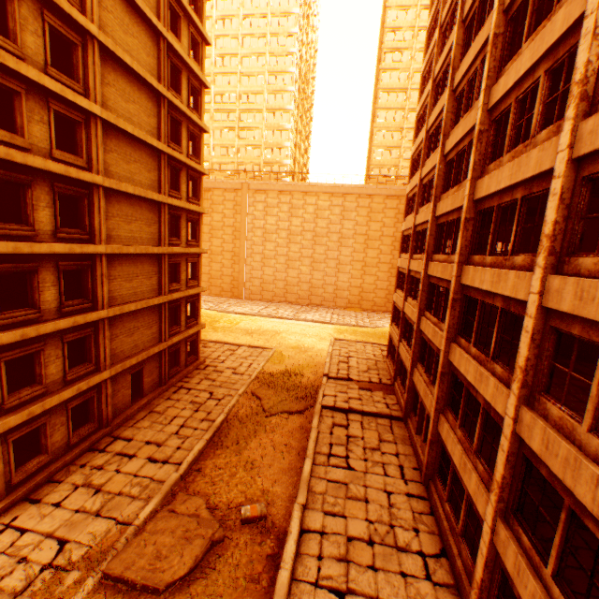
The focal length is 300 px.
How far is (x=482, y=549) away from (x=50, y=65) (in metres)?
21.0

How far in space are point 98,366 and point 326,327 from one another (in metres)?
25.2

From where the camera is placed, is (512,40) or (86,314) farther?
(86,314)

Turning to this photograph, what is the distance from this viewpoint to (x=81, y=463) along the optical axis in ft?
43.9

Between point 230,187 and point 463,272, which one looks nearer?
point 463,272

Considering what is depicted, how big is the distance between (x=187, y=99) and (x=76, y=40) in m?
8.84

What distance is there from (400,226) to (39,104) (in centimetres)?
4148

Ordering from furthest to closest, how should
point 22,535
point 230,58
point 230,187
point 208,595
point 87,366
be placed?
point 230,58 > point 230,187 > point 87,366 > point 22,535 > point 208,595

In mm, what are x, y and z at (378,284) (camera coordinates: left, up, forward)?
(-12172, 2377, 46094)

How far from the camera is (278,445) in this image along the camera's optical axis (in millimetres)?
15477

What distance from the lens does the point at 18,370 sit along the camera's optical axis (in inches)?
566

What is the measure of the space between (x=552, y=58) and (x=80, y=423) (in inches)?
906

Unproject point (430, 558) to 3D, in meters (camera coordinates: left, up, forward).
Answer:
(-4.26, -8.44, 9.77)

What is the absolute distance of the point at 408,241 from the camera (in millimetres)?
23391

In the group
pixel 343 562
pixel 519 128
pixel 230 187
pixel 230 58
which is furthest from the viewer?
pixel 230 58

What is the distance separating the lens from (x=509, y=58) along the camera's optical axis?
10102 millimetres

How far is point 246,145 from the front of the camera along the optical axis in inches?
2174

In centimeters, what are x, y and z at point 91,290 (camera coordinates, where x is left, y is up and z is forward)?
(969, 41, 1393)

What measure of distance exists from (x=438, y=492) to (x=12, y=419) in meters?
16.2

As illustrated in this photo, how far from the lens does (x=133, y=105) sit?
1552cm

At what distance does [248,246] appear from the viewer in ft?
159

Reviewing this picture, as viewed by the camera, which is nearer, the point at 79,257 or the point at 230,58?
the point at 79,257

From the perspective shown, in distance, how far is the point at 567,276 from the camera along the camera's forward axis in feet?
19.4
